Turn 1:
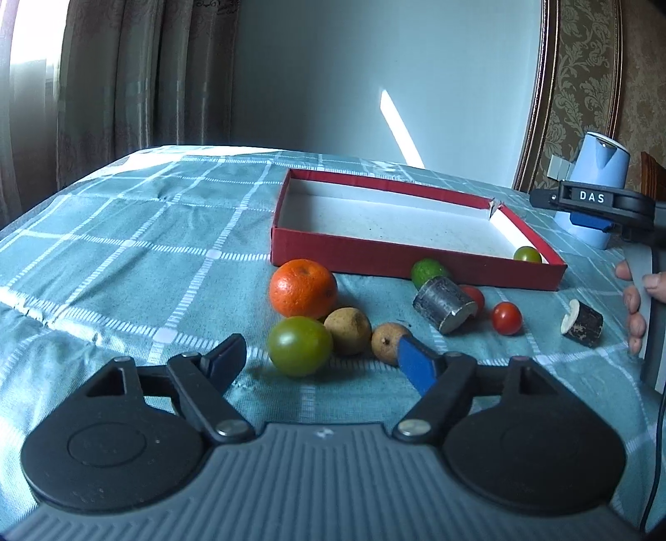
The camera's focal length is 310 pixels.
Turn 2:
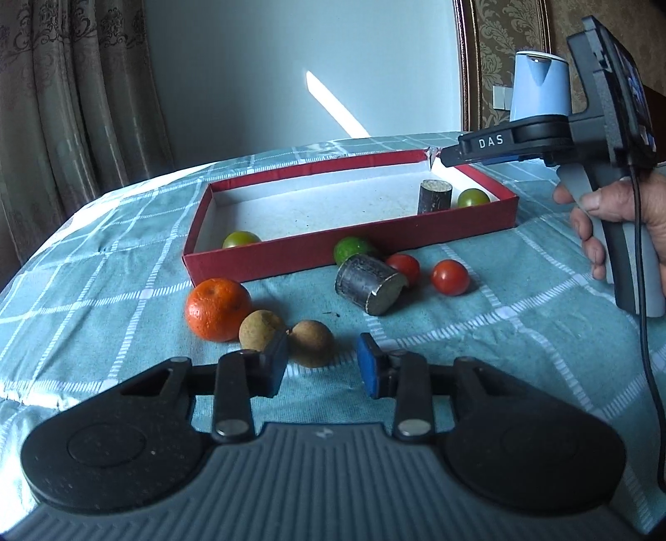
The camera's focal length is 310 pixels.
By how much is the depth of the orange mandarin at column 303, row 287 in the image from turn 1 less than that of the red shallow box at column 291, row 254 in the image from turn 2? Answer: 4.6 cm
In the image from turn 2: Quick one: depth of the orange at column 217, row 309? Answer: 18.1 cm
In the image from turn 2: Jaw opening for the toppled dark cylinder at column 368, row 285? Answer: 4.3 cm
